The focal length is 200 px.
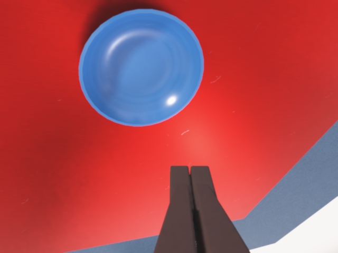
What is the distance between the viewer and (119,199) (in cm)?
39.4

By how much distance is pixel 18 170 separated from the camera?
278mm

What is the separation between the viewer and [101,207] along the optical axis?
1.298ft

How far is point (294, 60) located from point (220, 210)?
0.294 meters

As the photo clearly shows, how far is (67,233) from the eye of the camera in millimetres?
423

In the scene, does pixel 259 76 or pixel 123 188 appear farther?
pixel 123 188

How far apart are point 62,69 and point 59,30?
38mm

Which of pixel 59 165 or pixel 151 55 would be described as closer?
pixel 151 55

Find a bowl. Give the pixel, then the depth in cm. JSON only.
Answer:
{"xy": [141, 67], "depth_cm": 22.7}

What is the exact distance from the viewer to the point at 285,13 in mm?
239

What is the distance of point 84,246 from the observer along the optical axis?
1.579 ft

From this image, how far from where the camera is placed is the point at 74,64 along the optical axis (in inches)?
8.20

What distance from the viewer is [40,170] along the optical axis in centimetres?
28.9

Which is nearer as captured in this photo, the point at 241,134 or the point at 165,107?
the point at 165,107

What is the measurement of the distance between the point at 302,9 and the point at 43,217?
507 mm

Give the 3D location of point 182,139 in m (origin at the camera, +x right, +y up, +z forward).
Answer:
(0.022, -0.021, 0.332)

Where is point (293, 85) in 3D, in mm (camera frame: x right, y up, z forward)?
(199, 66, 322)

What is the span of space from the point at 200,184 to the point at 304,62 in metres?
0.301
